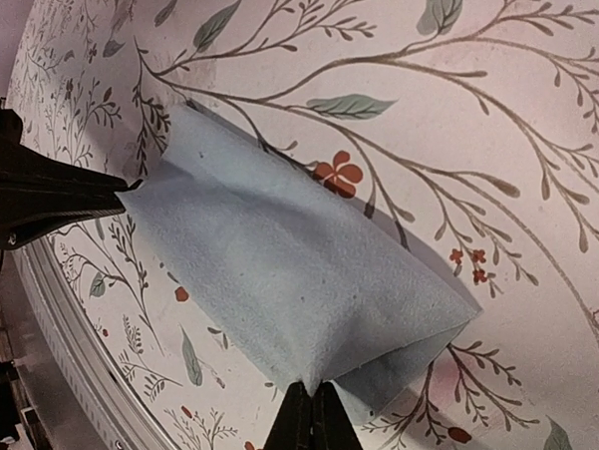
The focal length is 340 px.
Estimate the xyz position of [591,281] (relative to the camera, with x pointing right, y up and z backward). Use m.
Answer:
(0.077, -0.015, -0.066)

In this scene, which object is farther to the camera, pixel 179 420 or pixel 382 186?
pixel 179 420

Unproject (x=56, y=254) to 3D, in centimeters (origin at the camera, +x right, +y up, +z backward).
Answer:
(-21.2, -2.6, -24.4)

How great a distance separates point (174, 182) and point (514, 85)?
12.5 cm

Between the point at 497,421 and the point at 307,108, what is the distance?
0.117 meters

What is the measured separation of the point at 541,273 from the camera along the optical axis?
2.89 inches

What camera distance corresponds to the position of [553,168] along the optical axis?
0.070 metres

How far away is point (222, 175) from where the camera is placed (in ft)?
0.405

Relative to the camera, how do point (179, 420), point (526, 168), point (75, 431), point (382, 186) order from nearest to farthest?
point (526, 168)
point (382, 186)
point (179, 420)
point (75, 431)

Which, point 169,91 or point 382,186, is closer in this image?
point 382,186

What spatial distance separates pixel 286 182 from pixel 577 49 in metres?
0.098

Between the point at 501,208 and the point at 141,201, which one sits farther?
the point at 141,201

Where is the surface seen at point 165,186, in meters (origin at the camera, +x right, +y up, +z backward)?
(-0.054, 0.016, -0.130)

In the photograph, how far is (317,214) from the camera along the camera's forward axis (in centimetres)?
10.2

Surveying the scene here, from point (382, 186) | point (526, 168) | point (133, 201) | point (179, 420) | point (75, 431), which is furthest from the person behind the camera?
point (75, 431)

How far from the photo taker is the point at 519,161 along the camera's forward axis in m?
0.075

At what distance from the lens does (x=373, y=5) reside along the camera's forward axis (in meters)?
0.091

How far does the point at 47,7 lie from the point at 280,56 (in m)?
0.411

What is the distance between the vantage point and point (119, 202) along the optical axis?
0.125 m

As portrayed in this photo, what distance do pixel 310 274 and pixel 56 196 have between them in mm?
99

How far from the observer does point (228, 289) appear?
110 millimetres

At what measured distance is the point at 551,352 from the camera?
0.235 ft

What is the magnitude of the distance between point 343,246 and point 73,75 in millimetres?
258
